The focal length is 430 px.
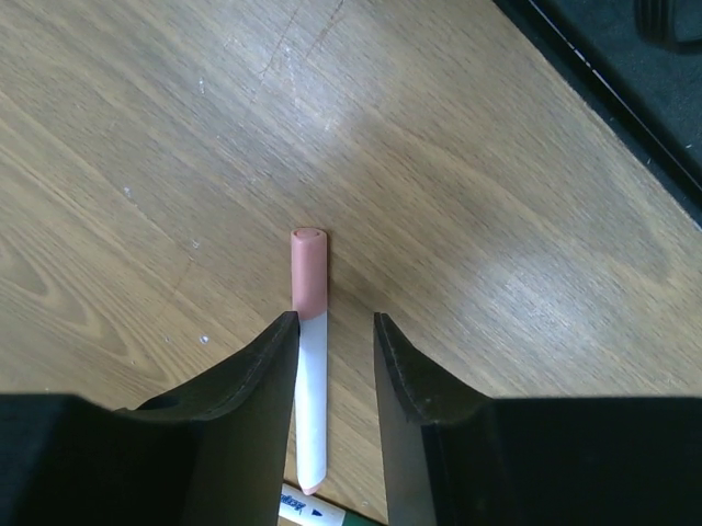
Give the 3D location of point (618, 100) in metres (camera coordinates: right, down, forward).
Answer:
(0.074, -0.047, 0.119)

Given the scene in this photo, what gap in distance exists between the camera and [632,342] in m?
0.147

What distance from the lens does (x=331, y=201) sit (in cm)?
14.4

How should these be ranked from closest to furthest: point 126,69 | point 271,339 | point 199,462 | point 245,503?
1. point 199,462
2. point 245,503
3. point 271,339
4. point 126,69

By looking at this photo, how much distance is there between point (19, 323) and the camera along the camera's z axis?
0.625 ft

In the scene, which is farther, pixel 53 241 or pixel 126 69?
pixel 53 241

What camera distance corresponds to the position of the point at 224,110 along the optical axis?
0.450 feet

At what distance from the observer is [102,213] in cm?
16.0

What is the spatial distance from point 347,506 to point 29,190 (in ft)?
0.632

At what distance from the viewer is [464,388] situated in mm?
83

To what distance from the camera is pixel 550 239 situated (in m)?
0.138

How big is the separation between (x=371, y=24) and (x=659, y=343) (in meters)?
0.140

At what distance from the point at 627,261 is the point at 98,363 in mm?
216

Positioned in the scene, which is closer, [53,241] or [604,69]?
[604,69]

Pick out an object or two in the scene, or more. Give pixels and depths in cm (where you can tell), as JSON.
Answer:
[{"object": "green-capped marker", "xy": [318, 514]}, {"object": "orange cap", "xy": [308, 273], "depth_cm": 14.9}]

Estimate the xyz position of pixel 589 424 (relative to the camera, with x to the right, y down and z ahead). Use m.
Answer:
(0.018, 0.012, 0.033)

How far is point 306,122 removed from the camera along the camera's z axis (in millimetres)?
135

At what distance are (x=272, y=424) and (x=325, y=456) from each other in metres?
0.102
